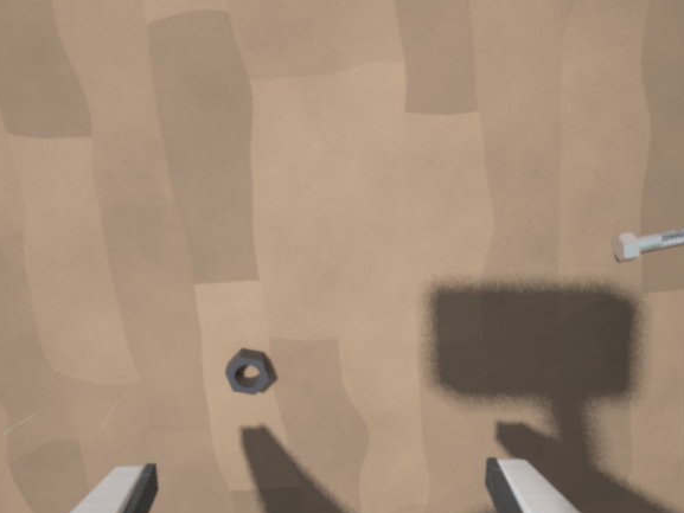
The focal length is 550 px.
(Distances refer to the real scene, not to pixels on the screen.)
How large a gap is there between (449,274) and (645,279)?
0.216 feet

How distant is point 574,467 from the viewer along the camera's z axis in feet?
0.678

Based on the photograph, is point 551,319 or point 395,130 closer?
point 395,130

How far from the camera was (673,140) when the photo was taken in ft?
0.563

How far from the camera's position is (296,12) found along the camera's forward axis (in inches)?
6.10

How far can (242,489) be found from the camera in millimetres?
203

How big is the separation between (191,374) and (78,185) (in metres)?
0.071

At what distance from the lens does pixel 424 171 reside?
0.171m

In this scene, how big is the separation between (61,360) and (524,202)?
0.160m

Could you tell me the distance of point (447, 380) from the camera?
0.193 metres

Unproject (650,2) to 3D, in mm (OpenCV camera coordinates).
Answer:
(89, -73, 159)

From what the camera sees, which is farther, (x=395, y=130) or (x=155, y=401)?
(x=155, y=401)

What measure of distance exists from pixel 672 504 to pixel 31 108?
0.859 feet

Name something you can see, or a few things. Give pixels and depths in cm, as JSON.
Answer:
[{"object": "nut", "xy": [248, 382], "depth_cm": 18.6}, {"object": "bolt", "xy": [651, 242], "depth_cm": 17.5}]

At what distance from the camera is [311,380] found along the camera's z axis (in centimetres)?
19.0

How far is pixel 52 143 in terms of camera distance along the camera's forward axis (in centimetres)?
16.2

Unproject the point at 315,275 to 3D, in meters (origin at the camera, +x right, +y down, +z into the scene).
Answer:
(-0.008, 0.006, 0.179)
